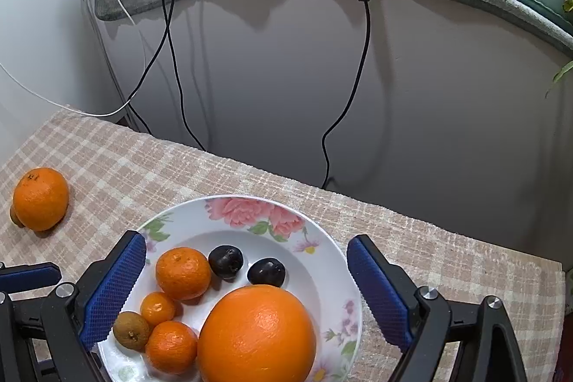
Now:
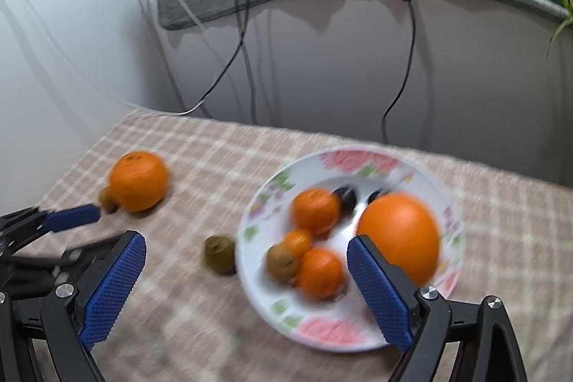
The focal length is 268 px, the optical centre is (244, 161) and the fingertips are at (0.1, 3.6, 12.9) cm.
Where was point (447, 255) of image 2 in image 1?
[331, 363]
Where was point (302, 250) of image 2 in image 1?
[156, 320]
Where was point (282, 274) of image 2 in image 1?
[128, 344]
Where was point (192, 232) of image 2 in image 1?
[79, 262]
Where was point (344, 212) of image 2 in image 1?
[222, 278]
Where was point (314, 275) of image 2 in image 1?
[156, 355]
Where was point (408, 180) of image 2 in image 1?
[310, 251]
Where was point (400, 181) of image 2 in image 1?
[300, 249]
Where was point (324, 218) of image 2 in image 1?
[187, 288]
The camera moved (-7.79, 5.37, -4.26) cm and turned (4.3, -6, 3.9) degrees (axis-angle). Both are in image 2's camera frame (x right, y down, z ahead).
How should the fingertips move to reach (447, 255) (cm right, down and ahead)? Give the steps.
Same point in image 1: (331, 363)
Lens distortion: too large to triangulate
Depth by eye: about 14.6 cm
Right of the camera: about 15.0 cm
Down from the camera: about 6.9 cm
From the fingertips = (right, down, depth) - fingertips = (15.0, 6.9, 14.6) - (0.1, 3.6, 12.9) = (14.9, 3.3, 1.7) cm
Between the fingers? no
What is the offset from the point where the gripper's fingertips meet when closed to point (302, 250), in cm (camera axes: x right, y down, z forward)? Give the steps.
Same point in image 1: (156, 320)
Lens distortion: too large to triangulate
Depth by eye: about 18.9 cm
Right of the camera: about 4.3 cm
Down from the camera: about 6.6 cm
From the fingertips = (right, down, depth) - fingertips = (4.3, 6.6, 18.9) - (0.1, 3.6, 12.9) = (4.2, 3.0, 6.0) cm
Between the fingers? no
